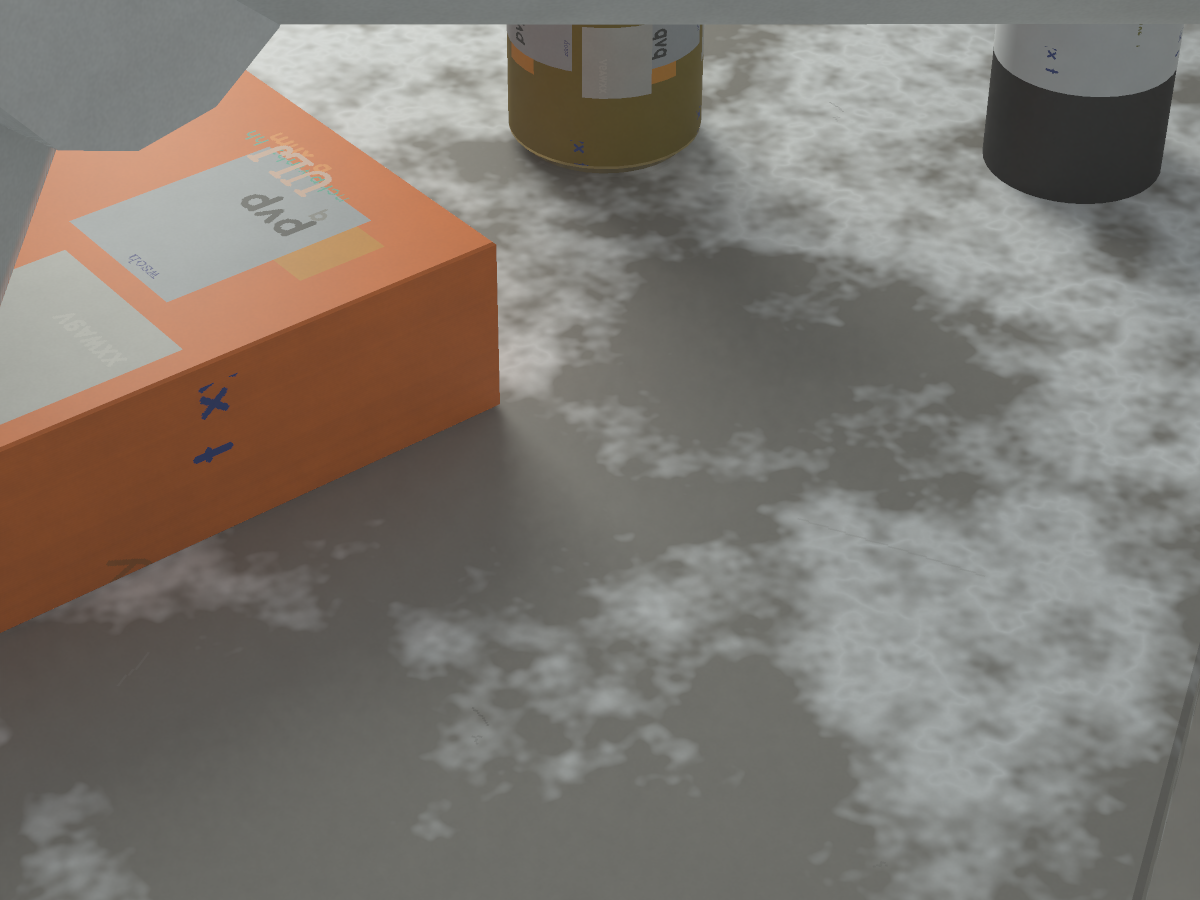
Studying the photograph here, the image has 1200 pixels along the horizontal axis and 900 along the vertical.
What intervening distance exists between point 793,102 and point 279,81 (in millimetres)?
182

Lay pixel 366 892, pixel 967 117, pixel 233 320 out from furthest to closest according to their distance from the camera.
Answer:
pixel 967 117 > pixel 233 320 > pixel 366 892

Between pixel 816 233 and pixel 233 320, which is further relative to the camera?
pixel 816 233

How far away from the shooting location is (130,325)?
68.0cm

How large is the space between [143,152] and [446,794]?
23.8 cm

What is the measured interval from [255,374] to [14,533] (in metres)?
0.08

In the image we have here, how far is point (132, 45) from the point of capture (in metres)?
0.39

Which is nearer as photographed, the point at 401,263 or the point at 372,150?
the point at 401,263

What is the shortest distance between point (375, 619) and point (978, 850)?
171mm

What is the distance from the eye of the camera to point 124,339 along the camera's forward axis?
675mm

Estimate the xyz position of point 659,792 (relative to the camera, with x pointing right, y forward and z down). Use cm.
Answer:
(1.4, 62.1, 8.3)

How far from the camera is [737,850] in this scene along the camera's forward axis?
60.6 cm

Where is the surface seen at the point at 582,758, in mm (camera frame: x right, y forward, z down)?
(-4, 631, 76)

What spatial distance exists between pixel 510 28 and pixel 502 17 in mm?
422

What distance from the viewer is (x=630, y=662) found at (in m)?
0.66

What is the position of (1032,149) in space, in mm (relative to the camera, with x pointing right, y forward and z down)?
(142, 835, -98)

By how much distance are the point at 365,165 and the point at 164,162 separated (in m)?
0.06

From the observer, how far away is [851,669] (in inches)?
25.88

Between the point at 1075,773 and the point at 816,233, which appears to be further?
the point at 816,233

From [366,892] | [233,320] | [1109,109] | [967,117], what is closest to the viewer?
[366,892]

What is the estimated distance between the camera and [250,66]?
0.91 metres

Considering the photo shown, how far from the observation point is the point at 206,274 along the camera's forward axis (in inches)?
27.58

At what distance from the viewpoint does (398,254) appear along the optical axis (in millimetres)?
709
